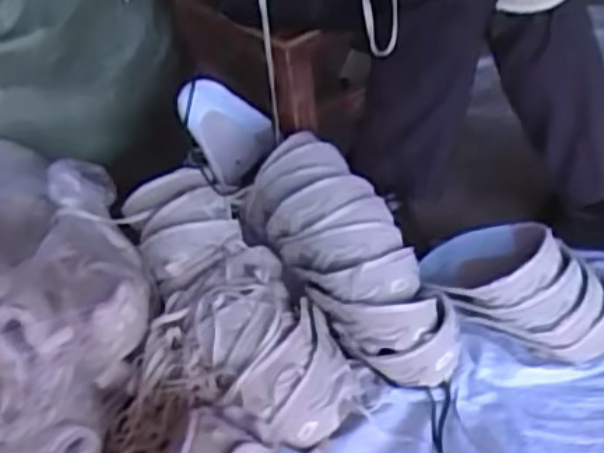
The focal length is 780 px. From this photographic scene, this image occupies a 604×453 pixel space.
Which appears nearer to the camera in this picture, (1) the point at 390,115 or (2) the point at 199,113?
(1) the point at 390,115

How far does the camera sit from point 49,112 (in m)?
1.084

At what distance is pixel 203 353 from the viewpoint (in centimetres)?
93.1

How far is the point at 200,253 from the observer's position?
99.3 centimetres

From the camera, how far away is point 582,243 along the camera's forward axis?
109.9cm

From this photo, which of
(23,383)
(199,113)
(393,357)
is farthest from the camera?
(199,113)

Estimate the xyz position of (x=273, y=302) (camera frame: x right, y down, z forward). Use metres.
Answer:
(-0.034, 0.092, 0.946)

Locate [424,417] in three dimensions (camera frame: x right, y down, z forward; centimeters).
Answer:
(15.3, 23.8, 96.1)

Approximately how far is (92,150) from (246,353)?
447 mm

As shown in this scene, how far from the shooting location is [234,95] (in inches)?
43.41

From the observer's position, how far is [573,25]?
33.59 inches

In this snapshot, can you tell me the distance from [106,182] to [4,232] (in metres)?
0.142

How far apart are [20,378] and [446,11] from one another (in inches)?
23.30

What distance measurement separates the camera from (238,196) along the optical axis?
1.087m

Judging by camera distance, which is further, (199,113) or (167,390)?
(199,113)

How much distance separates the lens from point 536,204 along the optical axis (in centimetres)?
111.2

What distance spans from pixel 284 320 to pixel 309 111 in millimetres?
327

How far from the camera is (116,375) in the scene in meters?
0.925

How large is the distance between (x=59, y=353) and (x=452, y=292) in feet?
1.545

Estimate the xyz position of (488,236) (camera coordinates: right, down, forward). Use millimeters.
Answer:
(250, 14, 1037)

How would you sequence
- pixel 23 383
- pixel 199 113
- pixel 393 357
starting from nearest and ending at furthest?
pixel 23 383 → pixel 393 357 → pixel 199 113

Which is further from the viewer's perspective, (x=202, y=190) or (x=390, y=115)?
(x=202, y=190)

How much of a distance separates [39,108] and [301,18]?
38.2 cm
